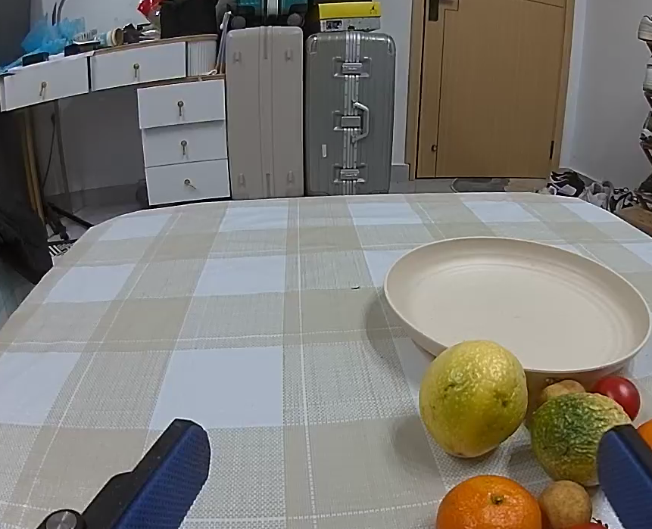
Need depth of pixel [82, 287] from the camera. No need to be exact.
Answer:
40 centimeters.
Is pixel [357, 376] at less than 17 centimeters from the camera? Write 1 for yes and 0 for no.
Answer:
0
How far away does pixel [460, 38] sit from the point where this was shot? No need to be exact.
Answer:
213 centimeters.
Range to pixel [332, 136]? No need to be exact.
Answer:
177 centimeters.
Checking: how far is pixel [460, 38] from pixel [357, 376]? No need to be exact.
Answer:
232 centimeters.
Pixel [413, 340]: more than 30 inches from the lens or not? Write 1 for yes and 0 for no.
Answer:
0
